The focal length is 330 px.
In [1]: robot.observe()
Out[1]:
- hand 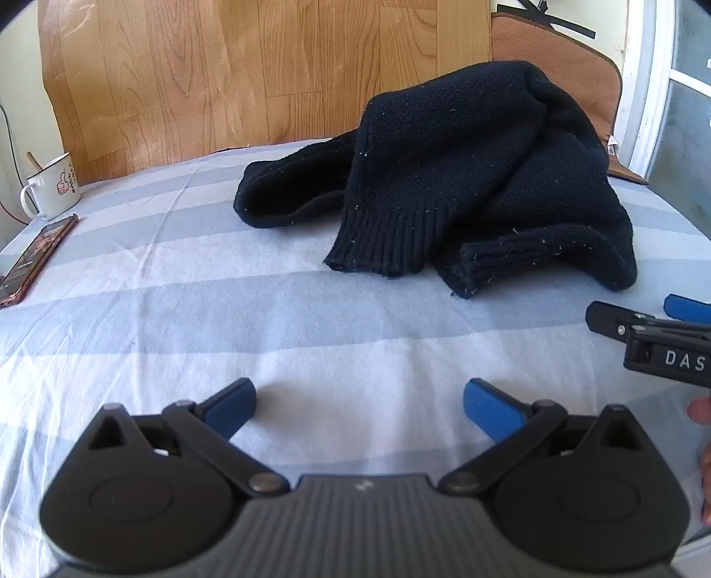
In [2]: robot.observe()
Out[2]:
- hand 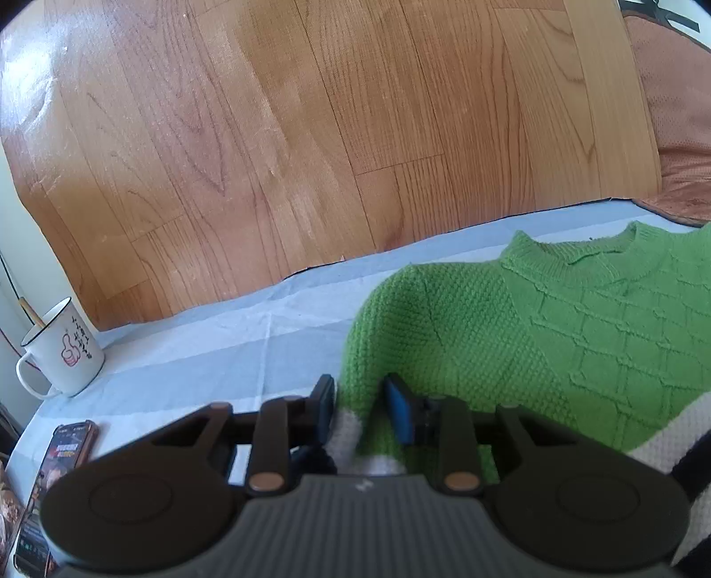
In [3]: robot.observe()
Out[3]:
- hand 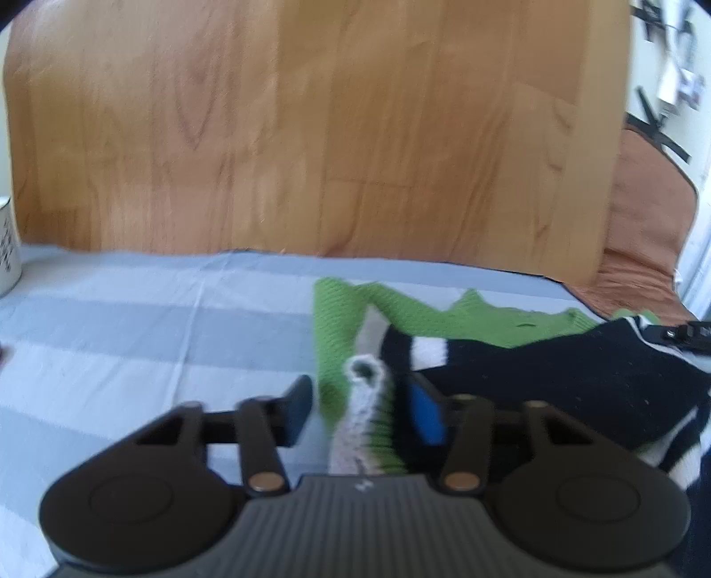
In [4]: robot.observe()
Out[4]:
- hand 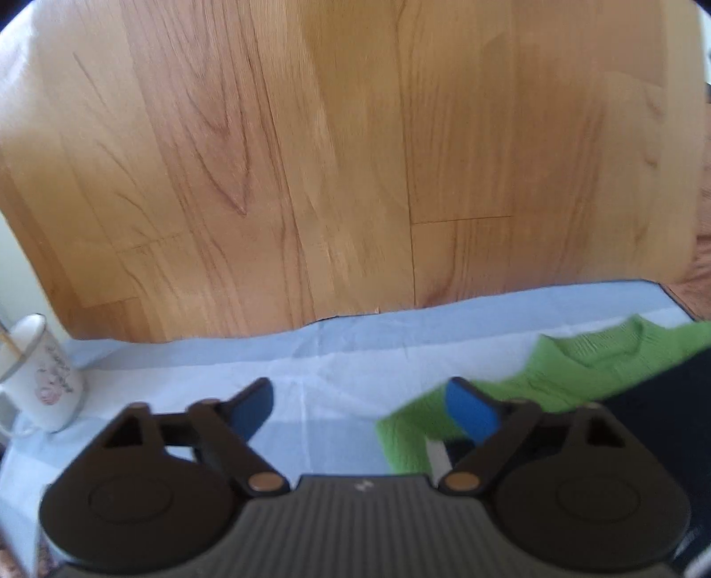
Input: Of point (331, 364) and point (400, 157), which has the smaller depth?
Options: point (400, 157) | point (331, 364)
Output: point (400, 157)
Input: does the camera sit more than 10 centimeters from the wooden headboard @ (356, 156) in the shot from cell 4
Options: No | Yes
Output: Yes
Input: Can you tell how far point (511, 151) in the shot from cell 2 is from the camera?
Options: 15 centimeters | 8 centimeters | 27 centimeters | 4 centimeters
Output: 27 centimeters
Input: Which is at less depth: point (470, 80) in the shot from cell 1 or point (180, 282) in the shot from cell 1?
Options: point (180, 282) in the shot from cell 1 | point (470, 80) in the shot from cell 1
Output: point (470, 80) in the shot from cell 1
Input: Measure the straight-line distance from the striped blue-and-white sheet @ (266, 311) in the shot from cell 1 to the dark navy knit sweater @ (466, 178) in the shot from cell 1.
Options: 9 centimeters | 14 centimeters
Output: 14 centimeters
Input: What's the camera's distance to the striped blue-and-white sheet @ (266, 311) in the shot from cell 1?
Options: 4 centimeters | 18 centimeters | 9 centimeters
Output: 18 centimeters
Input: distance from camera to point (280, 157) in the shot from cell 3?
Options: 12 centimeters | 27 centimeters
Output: 27 centimeters
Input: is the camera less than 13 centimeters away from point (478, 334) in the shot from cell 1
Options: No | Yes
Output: No
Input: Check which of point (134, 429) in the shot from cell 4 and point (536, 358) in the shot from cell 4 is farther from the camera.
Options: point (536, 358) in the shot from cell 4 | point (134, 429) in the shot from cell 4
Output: point (536, 358) in the shot from cell 4
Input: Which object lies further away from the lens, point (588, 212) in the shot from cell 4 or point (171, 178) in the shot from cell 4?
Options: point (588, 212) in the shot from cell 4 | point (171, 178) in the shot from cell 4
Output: point (588, 212) in the shot from cell 4
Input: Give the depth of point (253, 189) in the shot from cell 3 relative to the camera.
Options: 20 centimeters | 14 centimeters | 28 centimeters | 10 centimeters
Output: 28 centimeters
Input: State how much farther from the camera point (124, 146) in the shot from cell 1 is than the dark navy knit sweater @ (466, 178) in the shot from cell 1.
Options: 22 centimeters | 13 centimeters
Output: 22 centimeters
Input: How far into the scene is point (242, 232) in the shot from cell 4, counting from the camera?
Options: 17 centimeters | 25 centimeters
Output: 25 centimeters
